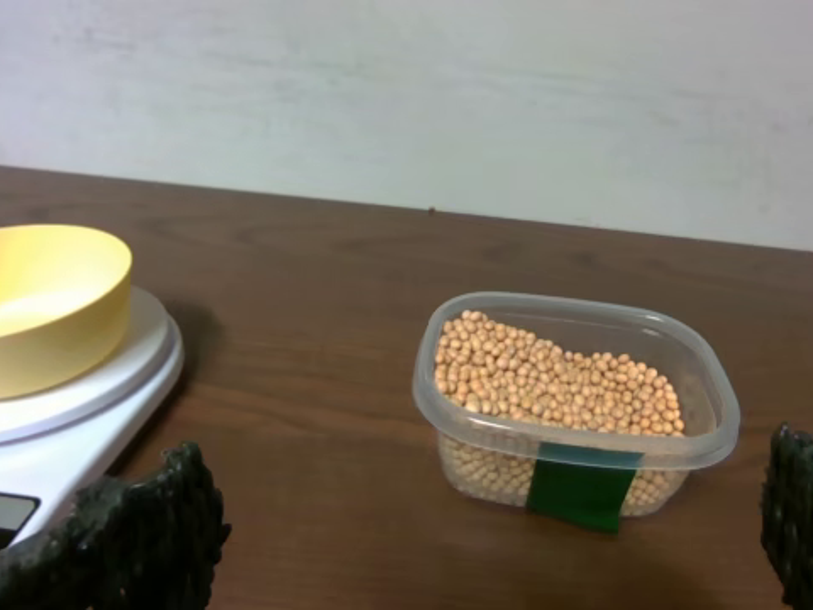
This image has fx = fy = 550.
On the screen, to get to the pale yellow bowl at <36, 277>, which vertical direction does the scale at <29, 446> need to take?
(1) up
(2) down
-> (1)
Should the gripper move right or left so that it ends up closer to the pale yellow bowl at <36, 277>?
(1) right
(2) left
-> (2)
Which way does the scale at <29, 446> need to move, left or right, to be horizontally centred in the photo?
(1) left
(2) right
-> (2)
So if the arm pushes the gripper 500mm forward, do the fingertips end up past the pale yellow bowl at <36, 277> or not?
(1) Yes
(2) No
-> (1)
